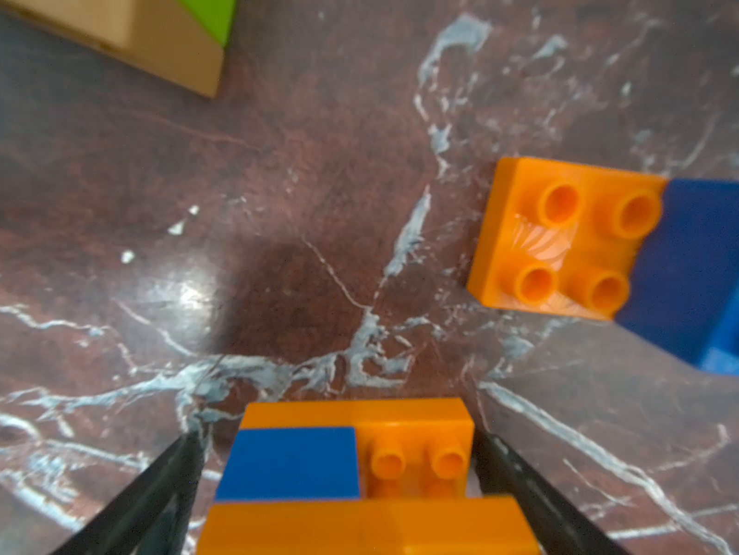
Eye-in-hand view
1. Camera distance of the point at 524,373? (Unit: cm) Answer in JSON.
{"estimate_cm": 9.7}
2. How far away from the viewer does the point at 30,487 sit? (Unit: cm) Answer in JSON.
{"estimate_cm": 9.2}
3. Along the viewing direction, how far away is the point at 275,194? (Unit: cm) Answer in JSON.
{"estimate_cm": 7.4}
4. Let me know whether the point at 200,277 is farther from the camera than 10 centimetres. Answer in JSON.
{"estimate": false}
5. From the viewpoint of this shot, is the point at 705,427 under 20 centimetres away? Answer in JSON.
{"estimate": true}
